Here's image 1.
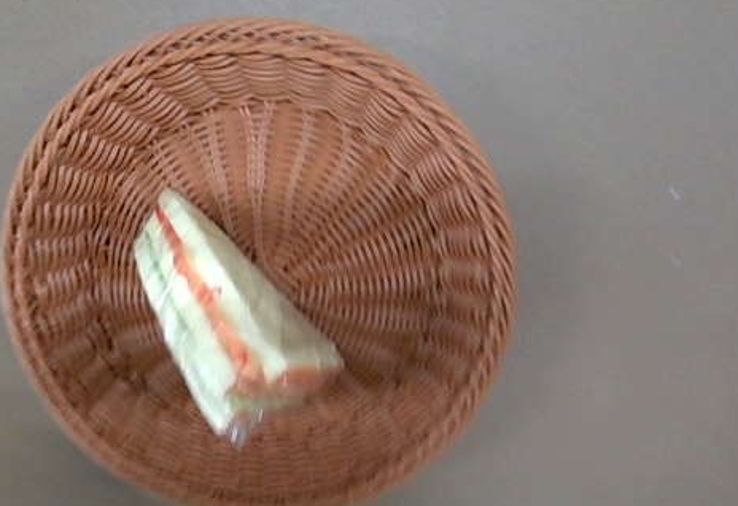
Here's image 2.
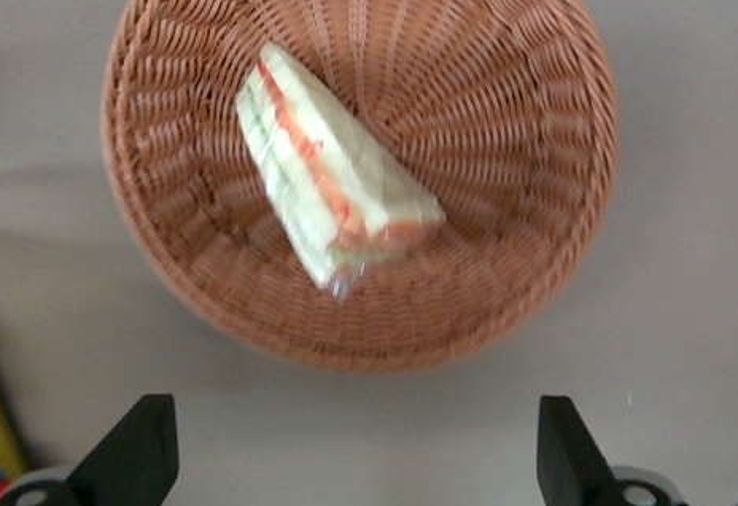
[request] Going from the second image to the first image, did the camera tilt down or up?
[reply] up
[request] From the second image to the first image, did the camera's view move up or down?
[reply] up
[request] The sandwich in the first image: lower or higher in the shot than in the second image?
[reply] lower
